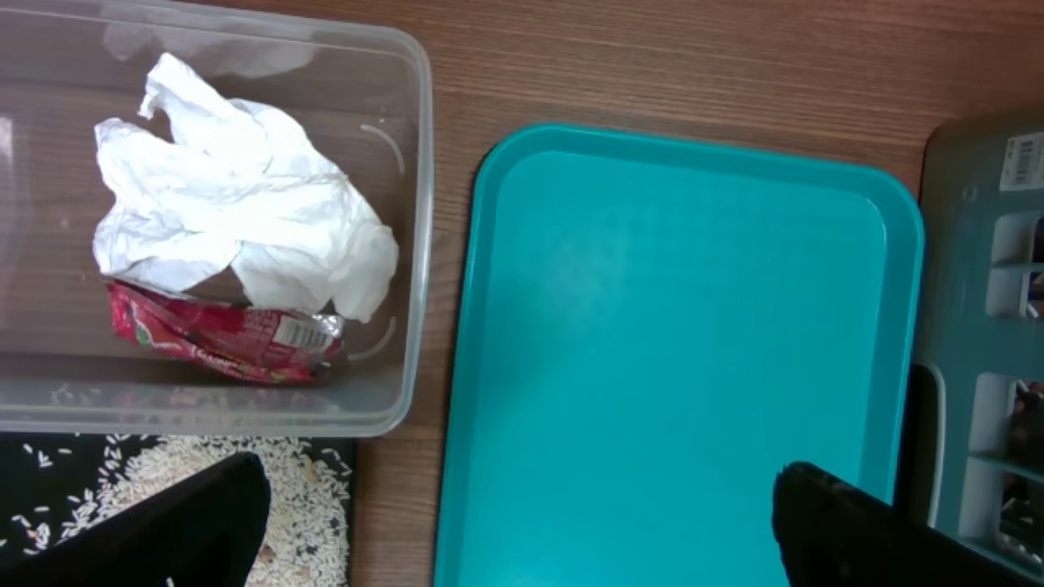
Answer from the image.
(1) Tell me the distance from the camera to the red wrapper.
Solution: 12 inches
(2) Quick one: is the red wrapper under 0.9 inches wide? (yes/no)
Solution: no
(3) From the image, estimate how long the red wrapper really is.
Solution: 5 inches
